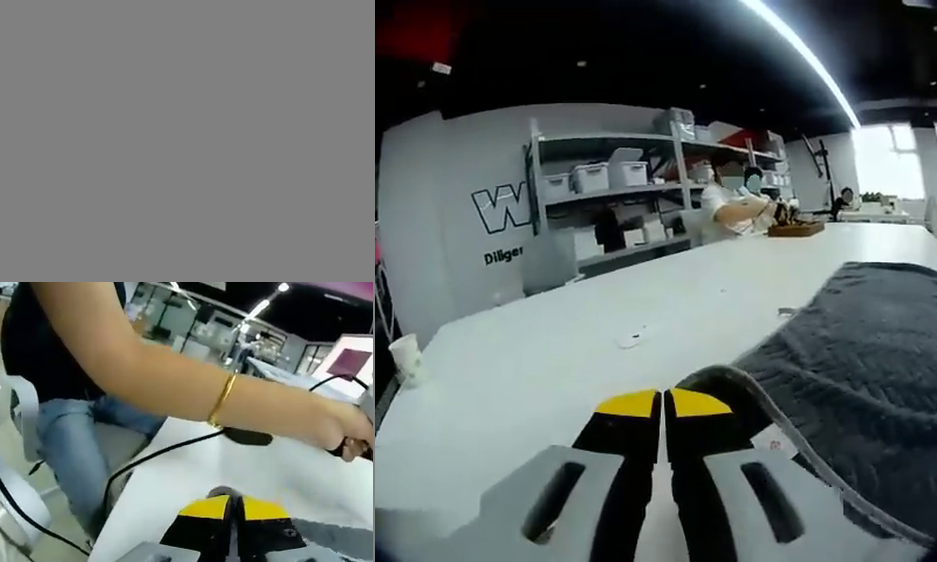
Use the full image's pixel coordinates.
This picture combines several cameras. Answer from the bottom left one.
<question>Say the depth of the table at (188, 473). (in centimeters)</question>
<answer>~21.4 centimeters.</answer>
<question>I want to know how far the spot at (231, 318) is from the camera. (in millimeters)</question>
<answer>~4883 millimeters.</answer>
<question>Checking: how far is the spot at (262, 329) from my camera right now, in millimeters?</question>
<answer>~4834 millimeters.</answer>
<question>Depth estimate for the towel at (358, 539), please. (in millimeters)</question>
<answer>~144 millimeters.</answer>
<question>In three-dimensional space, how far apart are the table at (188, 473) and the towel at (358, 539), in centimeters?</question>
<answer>~23.2 centimeters.</answer>
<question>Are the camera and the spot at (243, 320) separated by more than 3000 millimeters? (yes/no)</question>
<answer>Yes.</answer>
